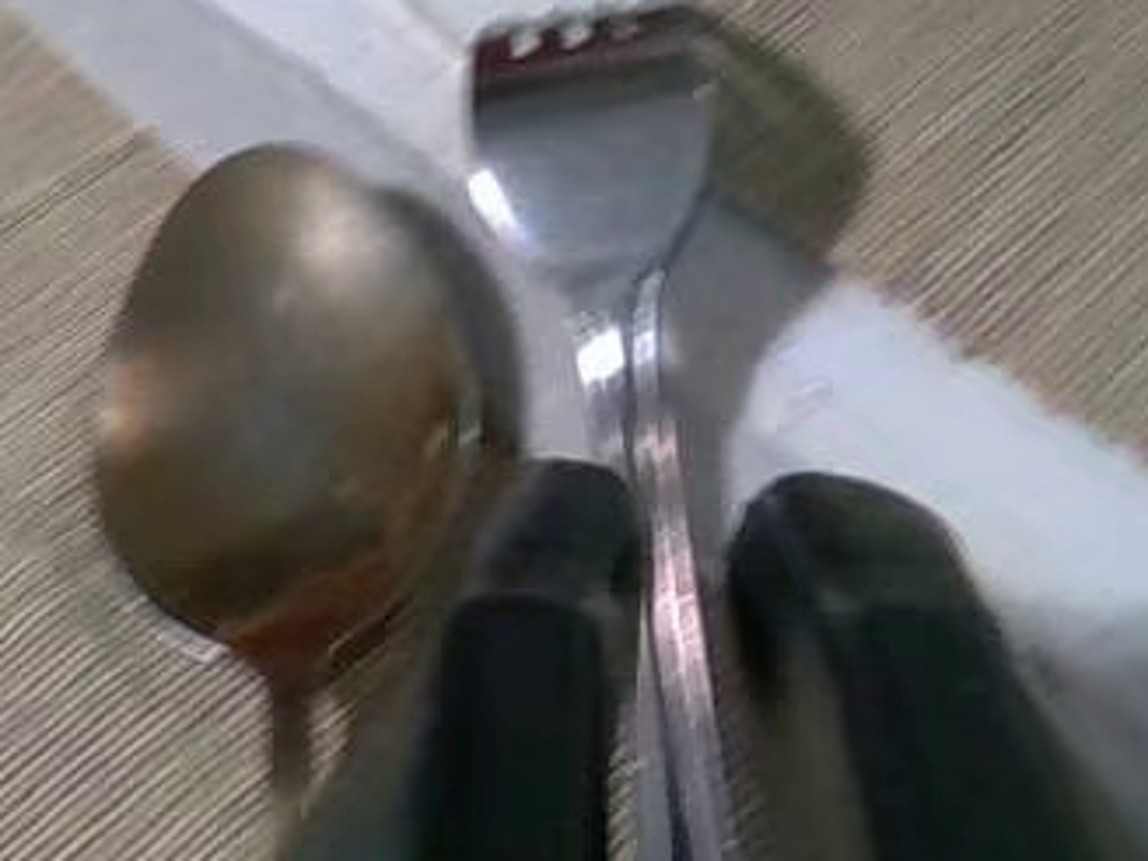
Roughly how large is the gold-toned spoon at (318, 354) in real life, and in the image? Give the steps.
Physical size ≈ 5.3 cm
Opposite edges: (168, 610), (403, 212)
Size in pixels = √((403 - 168)² + (610 - 212)²) = 462 px
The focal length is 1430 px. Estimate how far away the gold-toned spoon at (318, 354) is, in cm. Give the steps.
Distance from the camera = focal length × physical size / size in pixels = 1430 × 5.3 / 462 = 16.4 cm
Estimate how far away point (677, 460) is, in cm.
14.3
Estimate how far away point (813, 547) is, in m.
0.090
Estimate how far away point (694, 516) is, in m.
0.140
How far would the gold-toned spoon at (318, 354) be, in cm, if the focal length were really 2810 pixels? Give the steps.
Distance from the camera = focal length × physical size / size in pixels = 2810 × 5.3 / 462 = 32.2 cm
